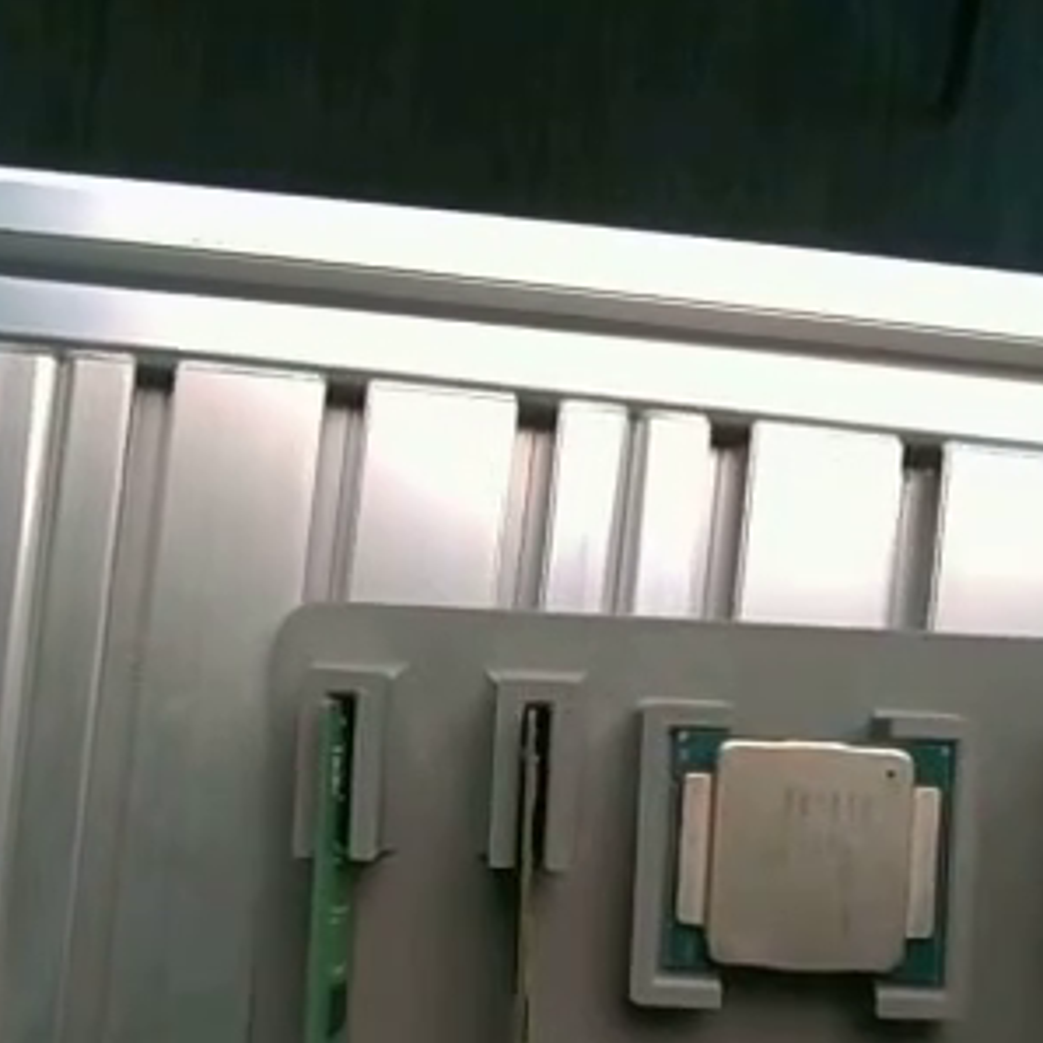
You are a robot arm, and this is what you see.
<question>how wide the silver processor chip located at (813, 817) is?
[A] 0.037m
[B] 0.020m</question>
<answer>A</answer>
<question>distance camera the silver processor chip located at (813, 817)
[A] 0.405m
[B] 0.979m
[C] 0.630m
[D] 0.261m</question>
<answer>D</answer>
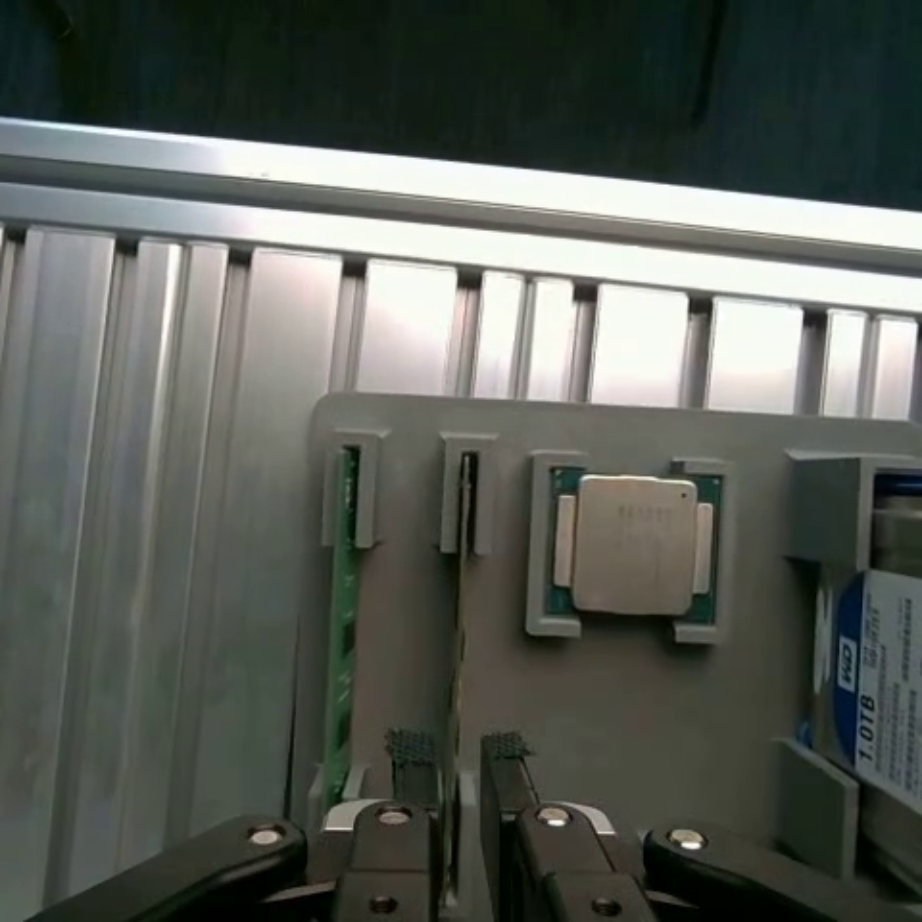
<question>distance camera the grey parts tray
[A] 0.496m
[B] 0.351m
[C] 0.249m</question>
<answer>C</answer>
